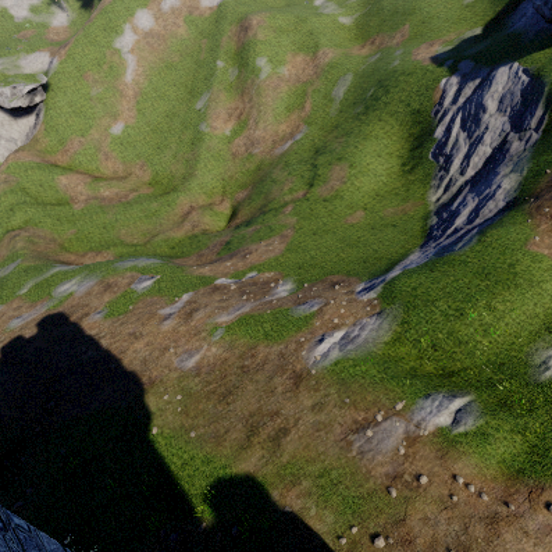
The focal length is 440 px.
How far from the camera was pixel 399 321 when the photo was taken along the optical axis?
71.7 ft

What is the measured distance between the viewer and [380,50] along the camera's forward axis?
49451 mm

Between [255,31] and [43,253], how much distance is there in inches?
1479

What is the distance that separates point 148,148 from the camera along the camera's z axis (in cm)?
5744

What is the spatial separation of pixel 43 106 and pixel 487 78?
180ft

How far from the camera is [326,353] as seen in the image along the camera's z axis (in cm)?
2159

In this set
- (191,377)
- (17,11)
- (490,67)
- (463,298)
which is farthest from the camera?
(17,11)

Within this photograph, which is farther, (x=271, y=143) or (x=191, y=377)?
(x=271, y=143)

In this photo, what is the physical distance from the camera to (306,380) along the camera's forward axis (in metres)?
20.8

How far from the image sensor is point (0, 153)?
59.3 metres

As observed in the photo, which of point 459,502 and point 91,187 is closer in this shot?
point 459,502

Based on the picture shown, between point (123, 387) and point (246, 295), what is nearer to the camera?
point (123, 387)

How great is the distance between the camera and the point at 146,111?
59.8 meters

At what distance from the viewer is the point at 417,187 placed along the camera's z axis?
116ft

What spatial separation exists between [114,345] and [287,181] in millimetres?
23145

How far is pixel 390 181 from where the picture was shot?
37675 mm

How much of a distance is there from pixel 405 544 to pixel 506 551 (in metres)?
2.90

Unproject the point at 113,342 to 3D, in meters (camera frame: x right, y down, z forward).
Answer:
(-9.59, 3.90, 28.59)

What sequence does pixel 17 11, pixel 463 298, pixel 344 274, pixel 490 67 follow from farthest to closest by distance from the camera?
pixel 17 11, pixel 490 67, pixel 344 274, pixel 463 298

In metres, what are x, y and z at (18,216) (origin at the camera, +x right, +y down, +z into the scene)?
(-26.12, -6.39, 49.17)

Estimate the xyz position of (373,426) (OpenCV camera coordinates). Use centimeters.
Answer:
(385, 578, 1735)

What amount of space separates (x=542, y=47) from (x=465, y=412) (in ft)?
92.0

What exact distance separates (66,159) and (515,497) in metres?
59.5
